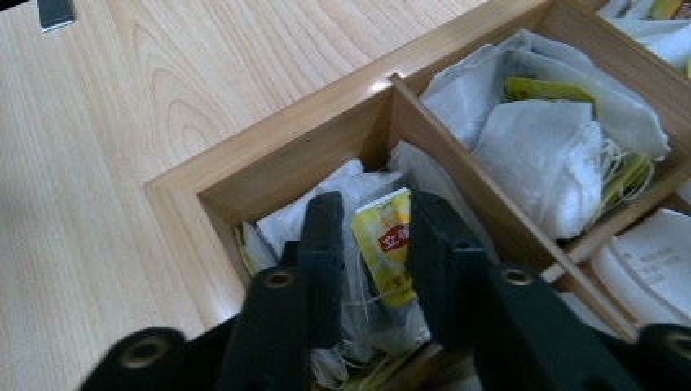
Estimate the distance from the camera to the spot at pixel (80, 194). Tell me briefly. It's about 18.3 centimeters away.
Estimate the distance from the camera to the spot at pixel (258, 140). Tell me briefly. It's about 10.1 centimeters away.
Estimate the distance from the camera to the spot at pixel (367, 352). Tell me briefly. It's about 10.5 centimeters away.
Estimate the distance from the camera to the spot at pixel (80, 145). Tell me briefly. It's about 19.6 centimeters away.
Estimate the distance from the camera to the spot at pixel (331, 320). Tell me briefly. It's about 7.1 centimeters away.
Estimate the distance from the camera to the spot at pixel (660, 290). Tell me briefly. It's about 9.7 centimeters away.
